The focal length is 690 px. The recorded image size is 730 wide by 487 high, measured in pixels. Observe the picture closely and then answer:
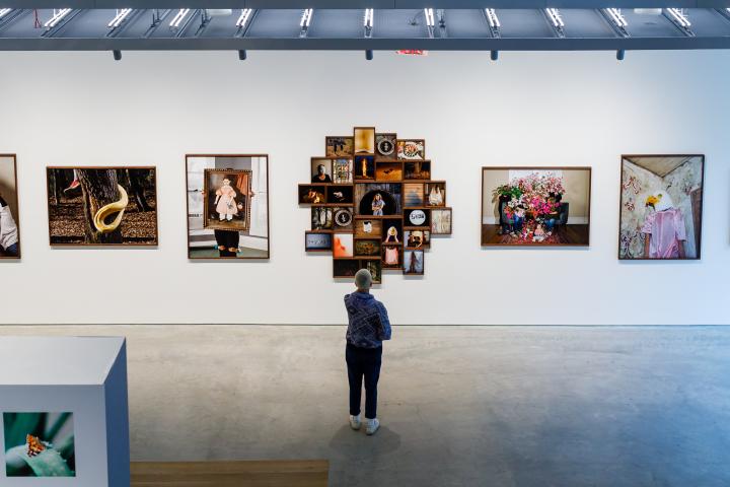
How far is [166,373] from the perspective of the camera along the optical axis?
362 inches

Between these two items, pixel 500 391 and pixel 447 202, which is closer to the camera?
pixel 500 391

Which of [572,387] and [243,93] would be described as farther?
[243,93]

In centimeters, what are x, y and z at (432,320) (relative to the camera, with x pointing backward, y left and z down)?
(-1188, -116, 131)

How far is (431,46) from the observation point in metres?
7.35

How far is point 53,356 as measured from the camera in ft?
13.3

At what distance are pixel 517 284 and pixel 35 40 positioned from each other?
8.06 m

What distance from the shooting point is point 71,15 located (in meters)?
7.98

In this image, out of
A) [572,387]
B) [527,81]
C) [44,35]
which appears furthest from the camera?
[527,81]

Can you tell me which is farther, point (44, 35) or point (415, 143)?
point (415, 143)

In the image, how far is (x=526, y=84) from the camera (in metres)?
11.5

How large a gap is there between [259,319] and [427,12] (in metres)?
6.19

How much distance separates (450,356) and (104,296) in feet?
19.8

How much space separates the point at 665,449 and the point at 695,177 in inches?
245

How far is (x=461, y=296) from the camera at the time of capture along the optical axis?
11828 mm

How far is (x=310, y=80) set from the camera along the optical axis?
11.5m

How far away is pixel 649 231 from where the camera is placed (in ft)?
38.2

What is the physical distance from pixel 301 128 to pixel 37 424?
327 inches

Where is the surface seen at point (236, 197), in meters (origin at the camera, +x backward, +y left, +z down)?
(-11.66, 2.16, -0.78)

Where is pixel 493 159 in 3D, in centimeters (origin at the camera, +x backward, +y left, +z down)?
(-1161, -215, -140)

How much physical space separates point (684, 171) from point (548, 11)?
5.15 metres

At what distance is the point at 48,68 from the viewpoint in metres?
11.5

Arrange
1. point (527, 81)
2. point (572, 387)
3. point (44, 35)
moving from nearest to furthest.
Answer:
point (44, 35)
point (572, 387)
point (527, 81)
